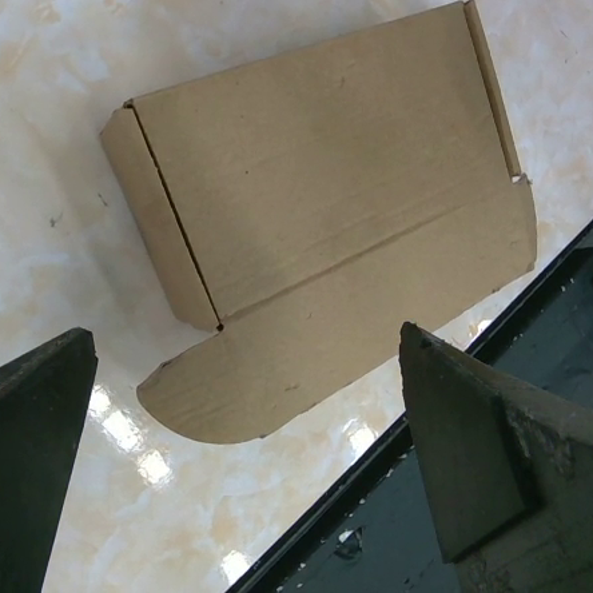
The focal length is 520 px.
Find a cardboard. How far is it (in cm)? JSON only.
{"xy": [327, 192], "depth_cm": 22.0}
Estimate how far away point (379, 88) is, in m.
0.229
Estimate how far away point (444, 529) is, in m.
0.114
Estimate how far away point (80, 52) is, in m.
0.229
